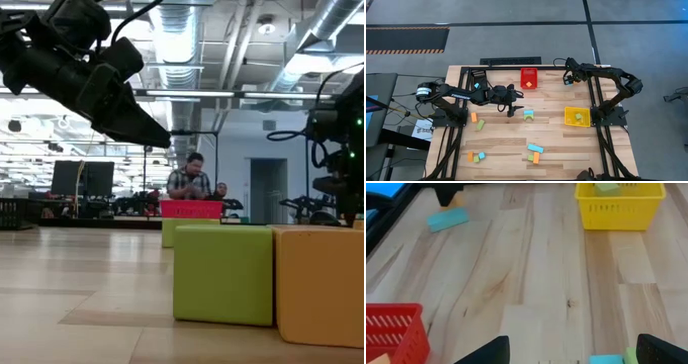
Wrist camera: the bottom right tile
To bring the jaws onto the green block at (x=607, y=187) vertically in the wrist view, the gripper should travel 0.085 meters up.
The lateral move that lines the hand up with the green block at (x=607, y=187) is 0.077 meters right.
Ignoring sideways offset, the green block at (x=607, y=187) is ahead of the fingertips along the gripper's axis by 0.329 meters.
